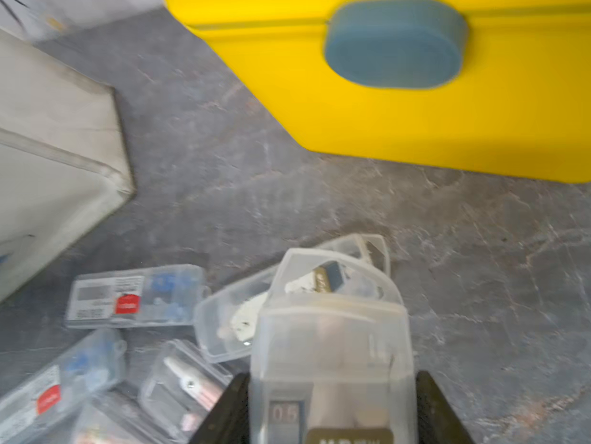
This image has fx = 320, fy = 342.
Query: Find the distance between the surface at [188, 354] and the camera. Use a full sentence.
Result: From where the picture was taken, the surface at [188, 354] is about 24.9 centimetres away.
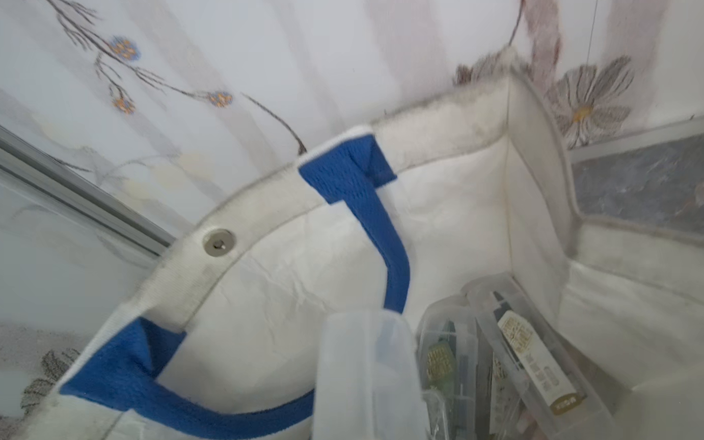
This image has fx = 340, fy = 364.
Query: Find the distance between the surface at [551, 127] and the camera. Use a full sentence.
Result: From where the picture was taken, the surface at [551, 127] is about 11.4 centimetres away.
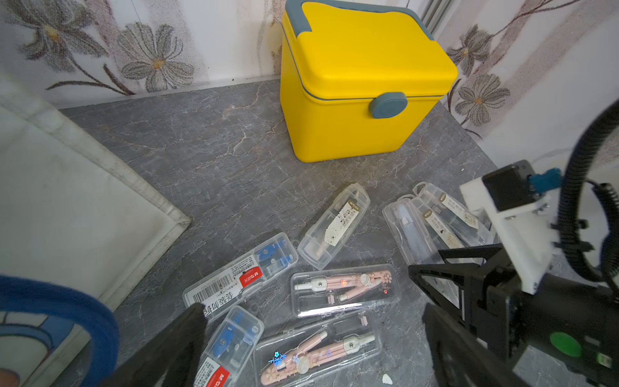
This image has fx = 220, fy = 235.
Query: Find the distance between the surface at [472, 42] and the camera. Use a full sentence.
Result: From where the picture was taken, the surface at [472, 42] is about 47.9 centimetres away.
